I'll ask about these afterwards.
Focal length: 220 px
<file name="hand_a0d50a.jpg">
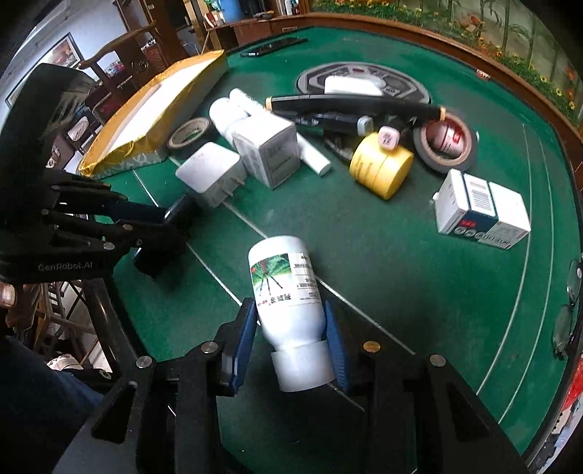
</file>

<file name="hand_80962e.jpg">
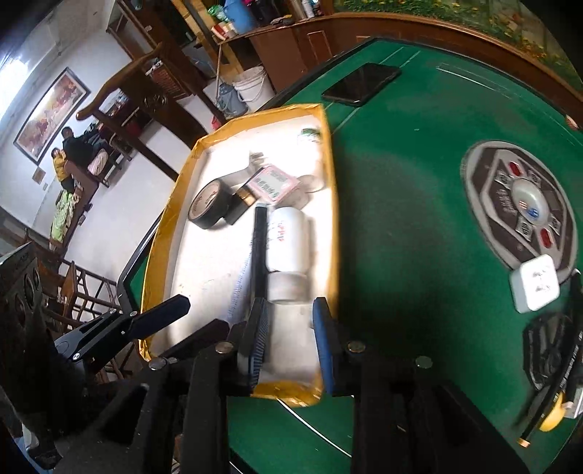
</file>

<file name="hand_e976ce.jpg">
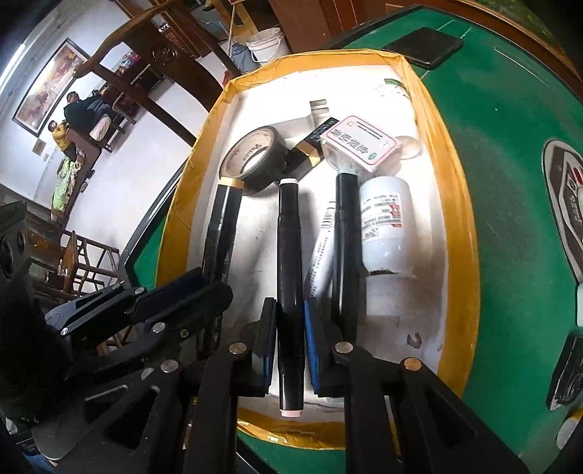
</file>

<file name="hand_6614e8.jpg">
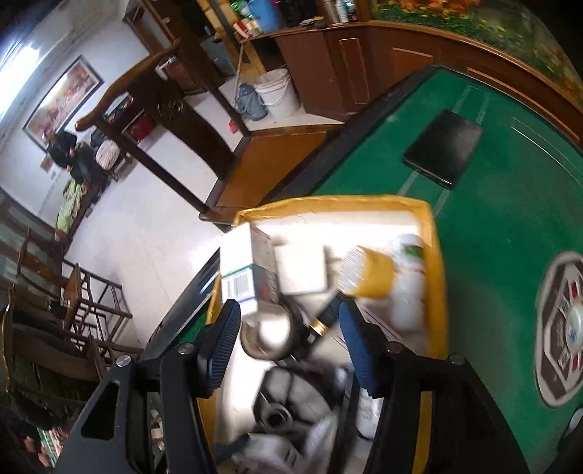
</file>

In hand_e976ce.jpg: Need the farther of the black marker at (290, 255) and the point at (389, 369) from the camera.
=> the black marker at (290, 255)
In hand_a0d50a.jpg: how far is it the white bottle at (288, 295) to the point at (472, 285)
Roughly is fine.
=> 0.13 meters
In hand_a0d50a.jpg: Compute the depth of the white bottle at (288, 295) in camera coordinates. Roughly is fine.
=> 0.10 meters
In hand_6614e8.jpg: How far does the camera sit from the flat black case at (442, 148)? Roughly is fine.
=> 0.22 meters
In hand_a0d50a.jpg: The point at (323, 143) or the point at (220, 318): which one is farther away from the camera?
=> the point at (323, 143)
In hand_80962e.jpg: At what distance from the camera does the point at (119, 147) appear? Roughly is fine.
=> 2.48 meters
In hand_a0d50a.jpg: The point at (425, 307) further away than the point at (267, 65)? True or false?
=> false
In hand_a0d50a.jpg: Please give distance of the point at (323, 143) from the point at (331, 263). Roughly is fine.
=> 0.12 meters
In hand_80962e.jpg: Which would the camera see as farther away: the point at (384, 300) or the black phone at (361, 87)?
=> the black phone at (361, 87)
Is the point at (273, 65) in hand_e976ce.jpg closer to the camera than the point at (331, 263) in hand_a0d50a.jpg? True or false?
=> false
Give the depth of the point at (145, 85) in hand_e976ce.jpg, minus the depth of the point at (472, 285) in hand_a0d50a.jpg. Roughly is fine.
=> 2.23 meters
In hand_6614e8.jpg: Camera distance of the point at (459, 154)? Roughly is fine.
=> 0.21 meters
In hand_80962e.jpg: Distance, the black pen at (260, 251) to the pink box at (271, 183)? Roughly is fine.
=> 0.06 meters
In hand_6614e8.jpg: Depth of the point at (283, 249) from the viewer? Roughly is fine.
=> 0.21 meters
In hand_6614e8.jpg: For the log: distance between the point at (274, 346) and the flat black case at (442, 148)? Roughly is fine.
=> 0.30 meters
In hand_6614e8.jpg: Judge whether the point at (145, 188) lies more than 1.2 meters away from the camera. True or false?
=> true
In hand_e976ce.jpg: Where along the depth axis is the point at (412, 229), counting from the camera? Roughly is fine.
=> 0.11 meters
